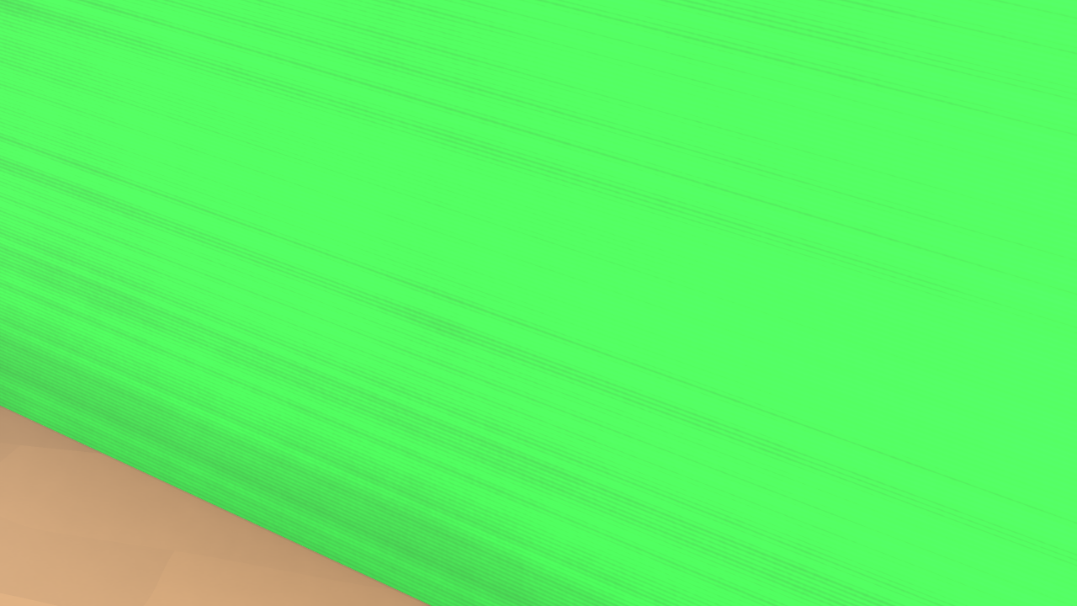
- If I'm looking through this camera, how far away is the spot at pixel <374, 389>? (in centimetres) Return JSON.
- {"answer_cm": 40.7}
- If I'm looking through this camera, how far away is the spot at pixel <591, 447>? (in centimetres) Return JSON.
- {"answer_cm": 37.7}
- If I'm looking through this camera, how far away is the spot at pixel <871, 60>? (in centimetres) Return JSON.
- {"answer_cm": 32.7}
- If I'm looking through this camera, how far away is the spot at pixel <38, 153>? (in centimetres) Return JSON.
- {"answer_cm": 45.3}
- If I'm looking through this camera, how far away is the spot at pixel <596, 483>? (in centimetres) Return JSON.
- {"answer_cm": 37.8}
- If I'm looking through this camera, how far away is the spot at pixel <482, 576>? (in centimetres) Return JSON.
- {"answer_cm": 40.0}
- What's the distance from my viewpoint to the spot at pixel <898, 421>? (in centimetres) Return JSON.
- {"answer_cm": 33.8}
